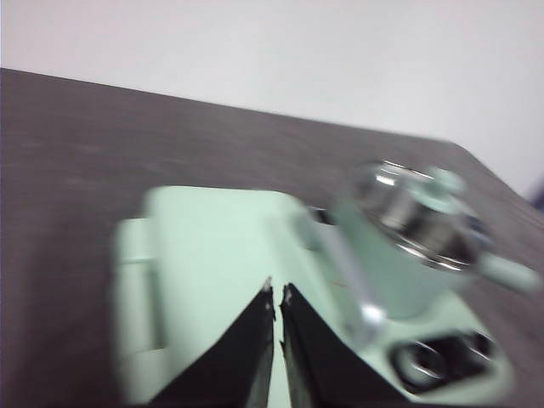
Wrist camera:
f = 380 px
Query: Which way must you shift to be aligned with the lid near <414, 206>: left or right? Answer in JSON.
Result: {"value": "right"}
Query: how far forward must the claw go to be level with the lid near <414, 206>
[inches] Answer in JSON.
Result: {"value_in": 9.8}
